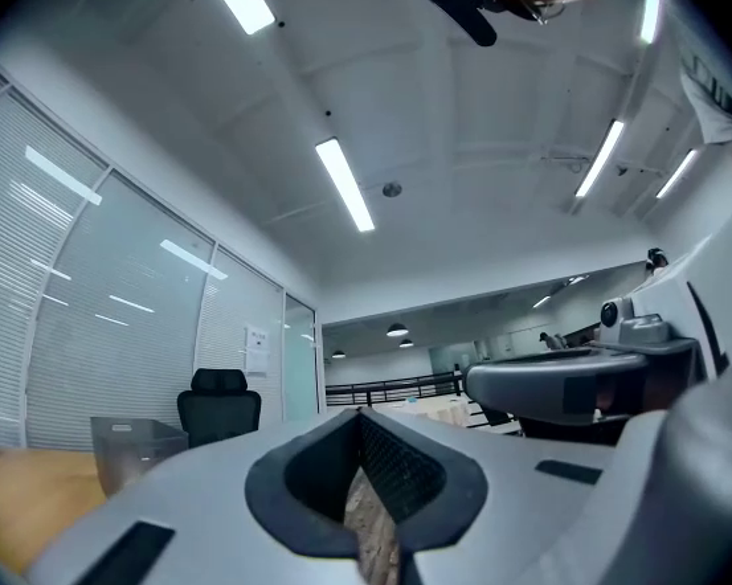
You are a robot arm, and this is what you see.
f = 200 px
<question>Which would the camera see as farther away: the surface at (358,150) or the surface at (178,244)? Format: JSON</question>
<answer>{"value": "surface at (358,150)"}</answer>
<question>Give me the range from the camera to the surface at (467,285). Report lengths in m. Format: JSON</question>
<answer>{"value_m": 2.84}</answer>
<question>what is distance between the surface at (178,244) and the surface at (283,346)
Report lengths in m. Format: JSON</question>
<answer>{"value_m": 1.52}</answer>
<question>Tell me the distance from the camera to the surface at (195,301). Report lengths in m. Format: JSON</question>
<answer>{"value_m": 1.22}</answer>
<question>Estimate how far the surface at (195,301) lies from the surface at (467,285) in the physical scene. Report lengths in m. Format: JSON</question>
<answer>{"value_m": 3.25}</answer>
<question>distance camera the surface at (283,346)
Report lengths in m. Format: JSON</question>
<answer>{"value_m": 2.17}</answer>
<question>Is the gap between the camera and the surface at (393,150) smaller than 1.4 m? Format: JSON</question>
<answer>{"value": false}</answer>
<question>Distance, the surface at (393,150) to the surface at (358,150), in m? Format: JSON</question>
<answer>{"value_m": 0.44}</answer>
